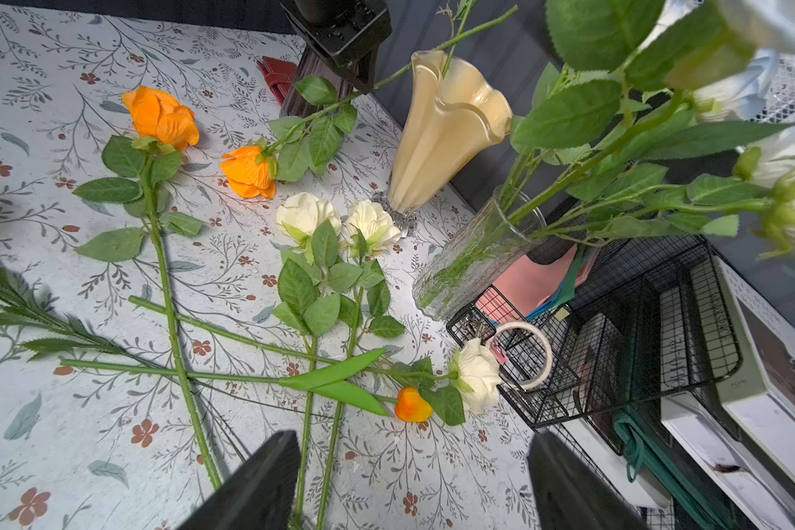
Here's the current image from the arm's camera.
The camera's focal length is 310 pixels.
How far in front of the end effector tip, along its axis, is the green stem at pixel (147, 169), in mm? 292 mm.
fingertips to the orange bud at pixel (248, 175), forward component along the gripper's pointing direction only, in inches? 13.1 in.
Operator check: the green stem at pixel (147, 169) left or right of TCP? Left.
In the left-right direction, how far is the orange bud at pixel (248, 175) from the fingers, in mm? Left by 215 mm.
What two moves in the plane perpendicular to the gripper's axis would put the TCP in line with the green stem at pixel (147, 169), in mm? Left by 306 mm and up by 27 mm.
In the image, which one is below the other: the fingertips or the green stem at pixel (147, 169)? The fingertips.
